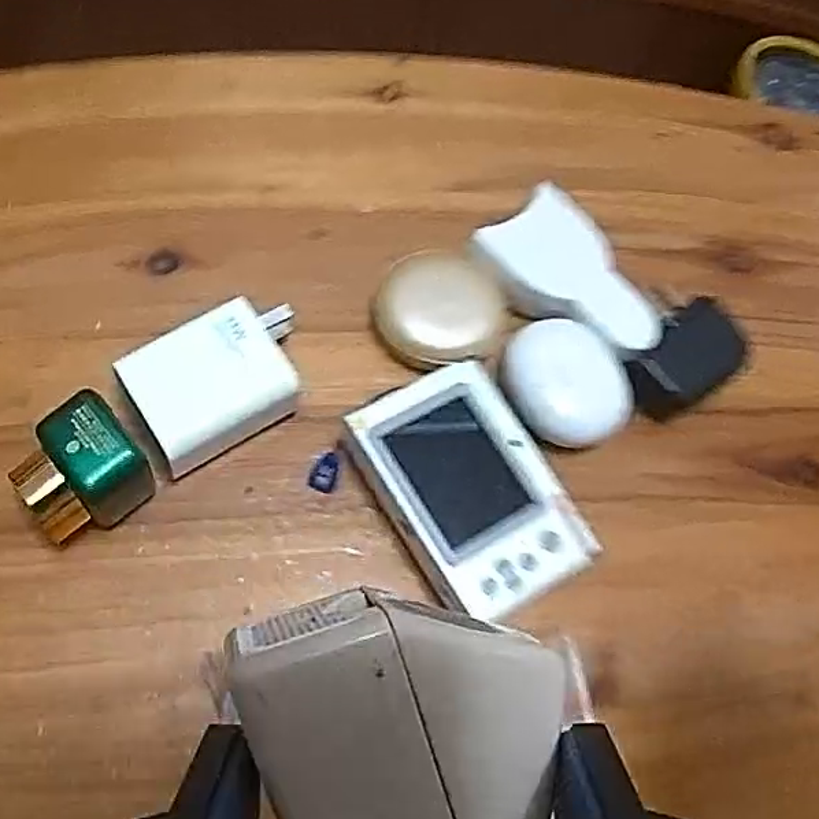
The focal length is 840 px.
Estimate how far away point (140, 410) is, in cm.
28.1
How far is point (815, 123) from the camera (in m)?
0.429
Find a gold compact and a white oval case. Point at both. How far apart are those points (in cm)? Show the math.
Gold compact: pixel (440, 310), depth ≈ 32.3 cm
White oval case: pixel (566, 382), depth ≈ 31.7 cm
Difference in the image plane ≈ 5.7 cm
Depth difference = 32.3 - 31.7 = 0.6 cm
Distance = sqrt(difference in the image plane^2 + depth difference^2) = sqrt(5.7^2 + 0.6^2) = 5.7 cm
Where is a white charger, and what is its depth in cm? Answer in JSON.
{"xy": [210, 385], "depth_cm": 28.8}
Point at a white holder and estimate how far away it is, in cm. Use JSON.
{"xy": [556, 248], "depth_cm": 33.6}
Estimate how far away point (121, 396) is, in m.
0.310
